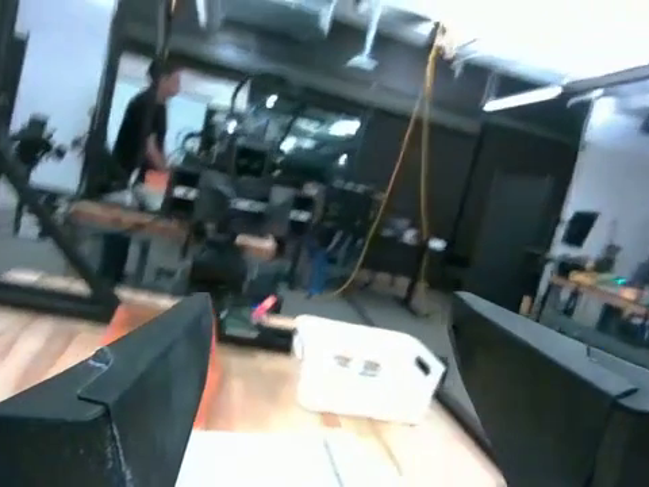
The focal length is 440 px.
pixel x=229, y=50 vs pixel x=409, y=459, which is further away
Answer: Pixel x=229, y=50
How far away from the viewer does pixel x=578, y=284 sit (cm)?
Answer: Around 355 cm
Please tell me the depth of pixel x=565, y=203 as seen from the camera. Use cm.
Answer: Around 450 cm
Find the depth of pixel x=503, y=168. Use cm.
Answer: Around 473 cm
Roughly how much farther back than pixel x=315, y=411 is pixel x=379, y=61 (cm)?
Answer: Around 386 cm
